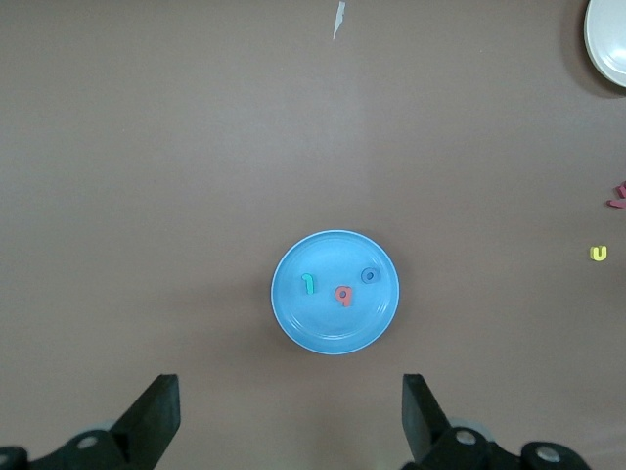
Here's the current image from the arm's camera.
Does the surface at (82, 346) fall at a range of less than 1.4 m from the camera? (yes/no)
Yes

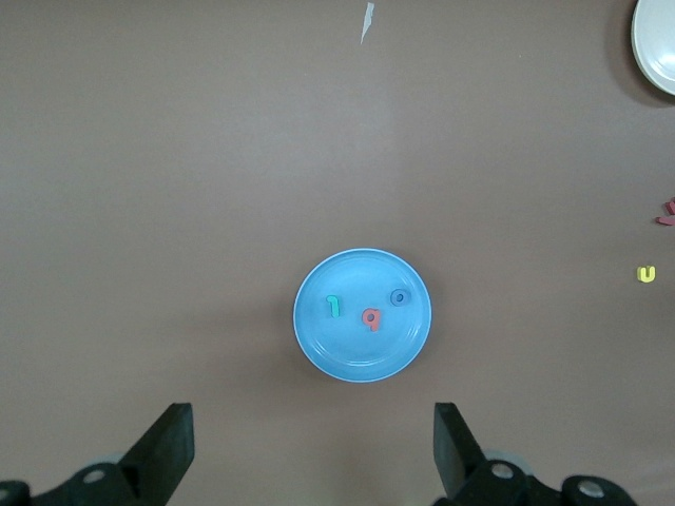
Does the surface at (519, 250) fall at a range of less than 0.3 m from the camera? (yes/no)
No

